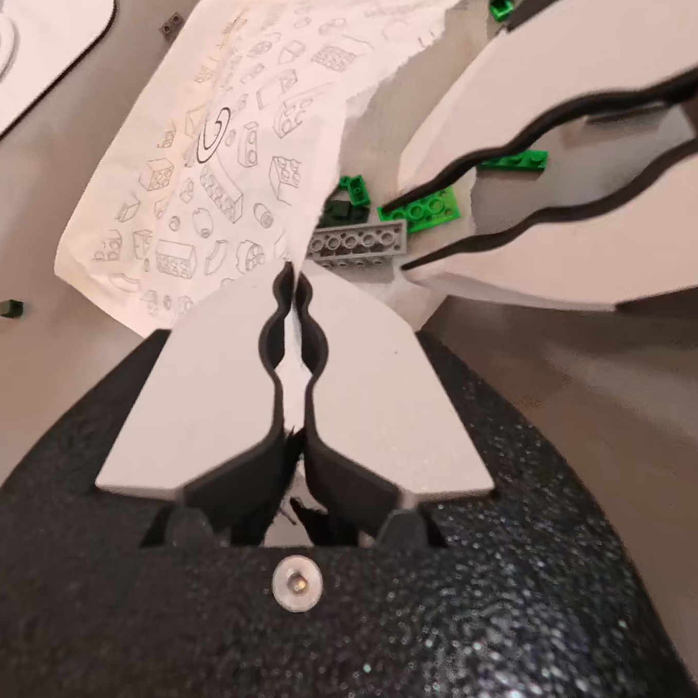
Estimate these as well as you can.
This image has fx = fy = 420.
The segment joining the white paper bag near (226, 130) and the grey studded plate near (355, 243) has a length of 2.9 inches.
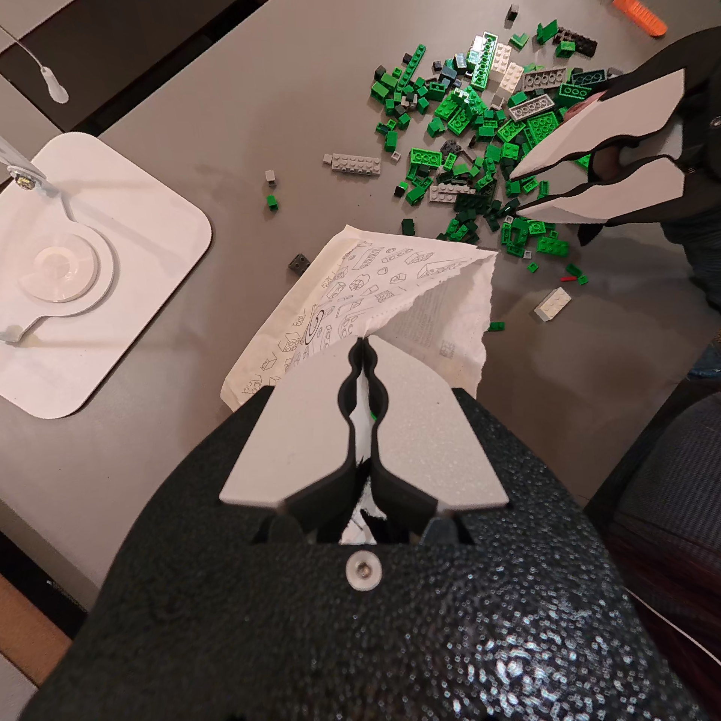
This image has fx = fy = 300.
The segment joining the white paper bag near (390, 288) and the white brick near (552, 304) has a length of 8.4 inches.
